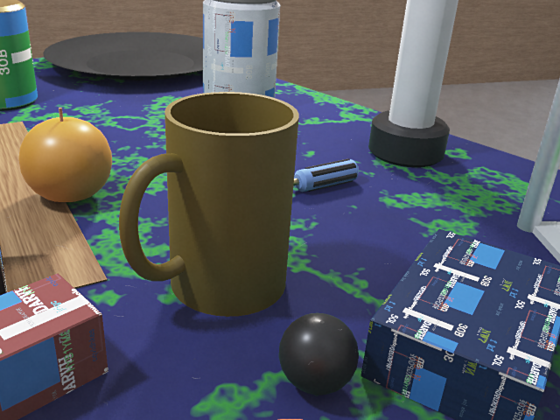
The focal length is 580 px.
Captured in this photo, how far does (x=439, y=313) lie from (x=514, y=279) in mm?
60

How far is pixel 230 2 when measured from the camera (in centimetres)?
60.5

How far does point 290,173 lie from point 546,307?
0.495 ft

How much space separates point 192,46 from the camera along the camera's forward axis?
900 millimetres

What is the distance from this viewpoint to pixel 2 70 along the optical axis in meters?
0.610

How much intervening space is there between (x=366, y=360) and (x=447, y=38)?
0.334m

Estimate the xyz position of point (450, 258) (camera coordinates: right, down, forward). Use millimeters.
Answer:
(99, 28, 342)

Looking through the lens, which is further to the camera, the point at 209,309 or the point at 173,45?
the point at 173,45

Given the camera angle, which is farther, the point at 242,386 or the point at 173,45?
the point at 173,45

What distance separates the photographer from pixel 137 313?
1.114 ft

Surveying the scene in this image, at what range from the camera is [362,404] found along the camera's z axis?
290mm

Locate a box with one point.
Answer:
(470, 330)

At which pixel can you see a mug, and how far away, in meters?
[220,201], 0.307 meters

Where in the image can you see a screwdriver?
(325,175)

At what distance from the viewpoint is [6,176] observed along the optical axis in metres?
0.487

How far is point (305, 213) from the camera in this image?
1.517 ft

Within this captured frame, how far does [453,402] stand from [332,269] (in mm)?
134

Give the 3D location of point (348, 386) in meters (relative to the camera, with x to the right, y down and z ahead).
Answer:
(0.035, 0.091, 0.300)

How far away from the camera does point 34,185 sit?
16.70 inches
